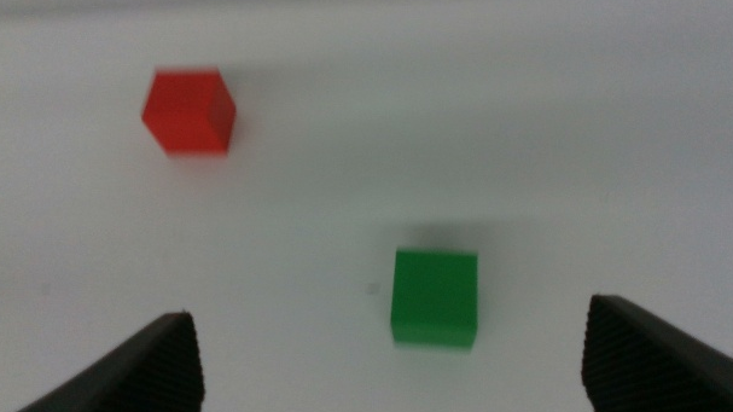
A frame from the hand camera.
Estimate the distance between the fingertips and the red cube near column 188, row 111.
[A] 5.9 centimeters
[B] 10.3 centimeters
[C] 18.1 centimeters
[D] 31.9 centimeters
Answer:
D
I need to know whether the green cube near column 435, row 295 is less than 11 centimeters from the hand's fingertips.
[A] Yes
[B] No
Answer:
B
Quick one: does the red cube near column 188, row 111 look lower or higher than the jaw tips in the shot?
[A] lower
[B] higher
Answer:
B
